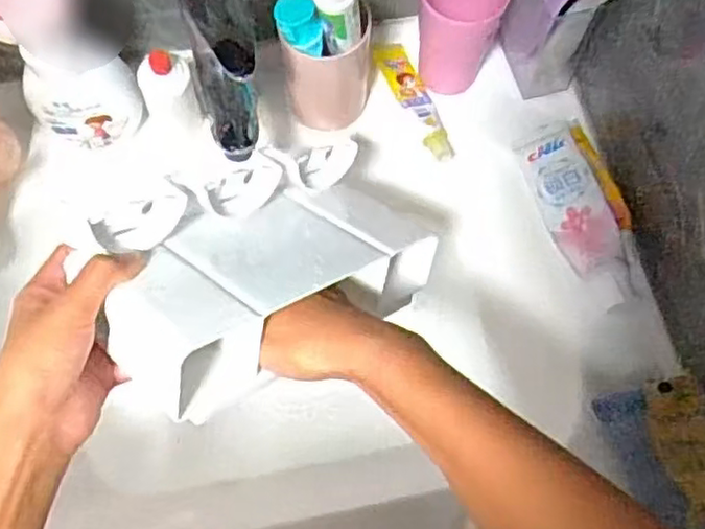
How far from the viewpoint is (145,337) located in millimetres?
616

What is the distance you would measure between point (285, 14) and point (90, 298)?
254 millimetres

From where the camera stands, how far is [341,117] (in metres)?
0.603

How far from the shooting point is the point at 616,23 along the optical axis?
54.6 centimetres

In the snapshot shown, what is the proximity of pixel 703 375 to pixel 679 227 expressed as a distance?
0.107 meters

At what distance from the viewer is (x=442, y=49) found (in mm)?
580

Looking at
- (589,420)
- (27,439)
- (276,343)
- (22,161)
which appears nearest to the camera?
(27,439)

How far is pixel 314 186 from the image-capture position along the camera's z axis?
20.40 inches

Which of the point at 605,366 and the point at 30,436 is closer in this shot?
the point at 30,436

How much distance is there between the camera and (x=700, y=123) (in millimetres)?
475

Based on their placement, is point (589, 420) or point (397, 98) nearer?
point (589, 420)

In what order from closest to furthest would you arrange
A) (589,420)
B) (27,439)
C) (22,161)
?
(27,439)
(589,420)
(22,161)

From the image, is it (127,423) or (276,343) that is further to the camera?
(127,423)

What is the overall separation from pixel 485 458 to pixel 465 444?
12 mm

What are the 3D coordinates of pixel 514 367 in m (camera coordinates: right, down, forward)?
(0.143, 0.091, 0.631)

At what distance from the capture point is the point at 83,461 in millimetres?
603

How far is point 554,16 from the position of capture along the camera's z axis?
1.737 feet

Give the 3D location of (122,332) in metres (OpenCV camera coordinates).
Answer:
(-0.198, 0.059, 0.610)

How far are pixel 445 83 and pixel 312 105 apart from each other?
0.118 metres

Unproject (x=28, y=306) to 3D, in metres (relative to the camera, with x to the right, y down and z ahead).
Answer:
(-0.176, 0.023, 0.385)

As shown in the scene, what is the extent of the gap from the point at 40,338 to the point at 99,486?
0.921 ft

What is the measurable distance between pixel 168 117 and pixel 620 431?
40.7 centimetres

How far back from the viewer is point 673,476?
465 millimetres
